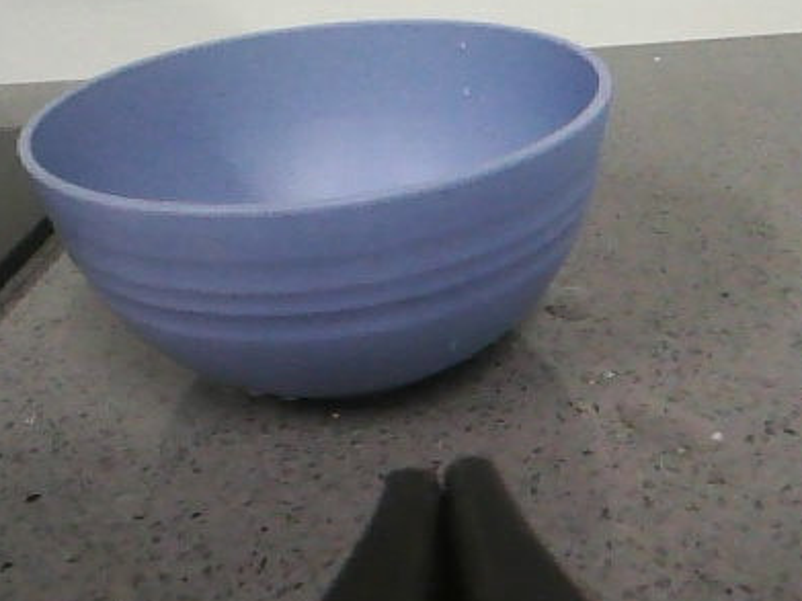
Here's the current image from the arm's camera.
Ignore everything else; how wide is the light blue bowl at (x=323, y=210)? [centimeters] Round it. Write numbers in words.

Twelve centimetres.

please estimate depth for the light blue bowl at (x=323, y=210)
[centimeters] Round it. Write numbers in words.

Twenty centimetres.

